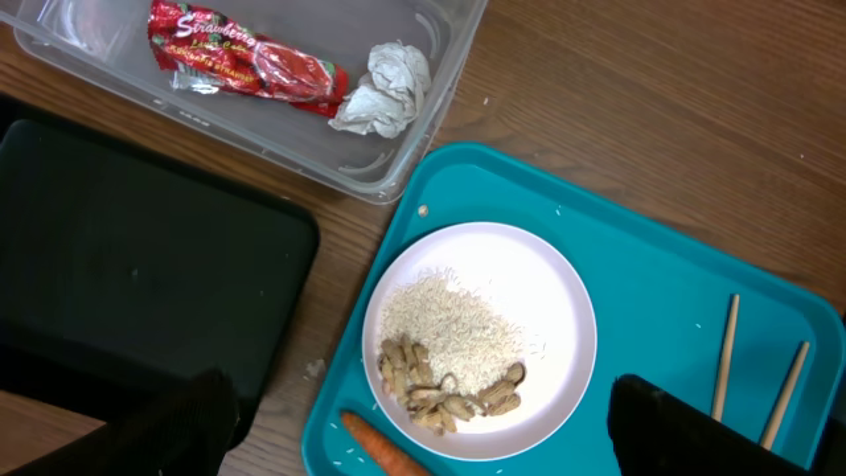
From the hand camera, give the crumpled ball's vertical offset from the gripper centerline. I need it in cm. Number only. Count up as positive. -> 3.2
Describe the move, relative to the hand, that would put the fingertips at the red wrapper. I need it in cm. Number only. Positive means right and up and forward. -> [-13.1, 5.3, 26.6]
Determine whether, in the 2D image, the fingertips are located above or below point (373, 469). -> above
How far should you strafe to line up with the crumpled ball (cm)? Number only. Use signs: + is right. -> -2.9
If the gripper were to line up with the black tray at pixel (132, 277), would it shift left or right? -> left
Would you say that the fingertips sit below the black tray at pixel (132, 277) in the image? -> yes
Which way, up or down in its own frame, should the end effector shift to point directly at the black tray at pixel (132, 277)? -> down
